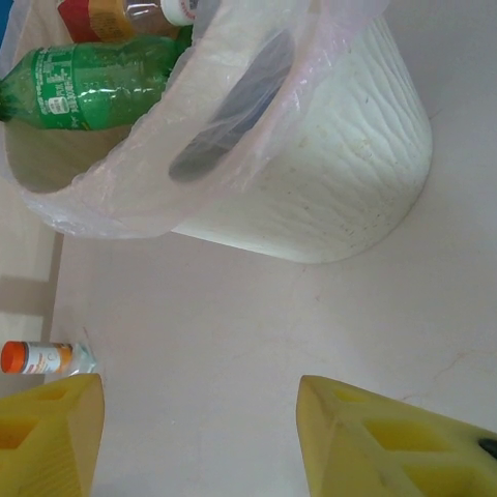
Question: In a camera frame with z pointing forward, is the z-offset from the orange-capped bottle at (x=41, y=356) to the green bottle at (x=72, y=88) positive or negative?
Answer: negative

Question: Using the usual image convention with the origin at the top-left corner, which has a smaller row index: the orange-capped bottle at (x=41, y=356) or the green bottle at (x=72, y=88)?
Answer: the green bottle

Question: If the image were displayed upside down on a monitor, which of the green bottle at (x=72, y=88) or the orange-capped bottle at (x=41, y=356) would a viewer see further up the screen?
Answer: the orange-capped bottle

